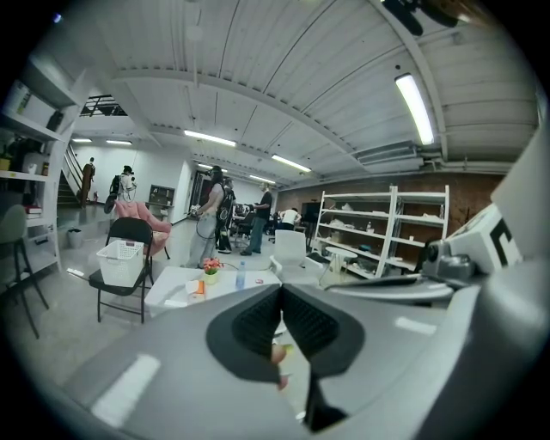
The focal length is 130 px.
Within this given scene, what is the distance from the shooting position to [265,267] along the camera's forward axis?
2386 mm

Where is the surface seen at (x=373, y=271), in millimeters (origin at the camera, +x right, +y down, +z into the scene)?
(1993, 1119, 2272)

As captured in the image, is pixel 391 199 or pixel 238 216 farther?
pixel 238 216

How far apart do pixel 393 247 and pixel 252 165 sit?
541.7 centimetres

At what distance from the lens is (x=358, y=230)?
8.435 feet

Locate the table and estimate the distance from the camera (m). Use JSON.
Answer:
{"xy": [172, 289], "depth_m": 0.644}

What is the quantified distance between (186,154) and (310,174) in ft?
15.139

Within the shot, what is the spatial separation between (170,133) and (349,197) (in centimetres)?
506.1

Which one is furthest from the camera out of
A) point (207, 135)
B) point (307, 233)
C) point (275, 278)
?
point (307, 233)

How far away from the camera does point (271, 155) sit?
3855 millimetres

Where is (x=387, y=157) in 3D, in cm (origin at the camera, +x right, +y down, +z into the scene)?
(232.2, -132.4, 214.6)

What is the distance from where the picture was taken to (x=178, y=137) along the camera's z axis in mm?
3003

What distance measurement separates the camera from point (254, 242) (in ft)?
9.601

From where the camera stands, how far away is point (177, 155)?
3.570 meters

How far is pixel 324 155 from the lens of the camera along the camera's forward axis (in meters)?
3.301

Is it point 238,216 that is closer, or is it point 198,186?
point 238,216

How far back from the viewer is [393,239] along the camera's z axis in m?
1.879

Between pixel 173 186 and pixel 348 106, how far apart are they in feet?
17.000
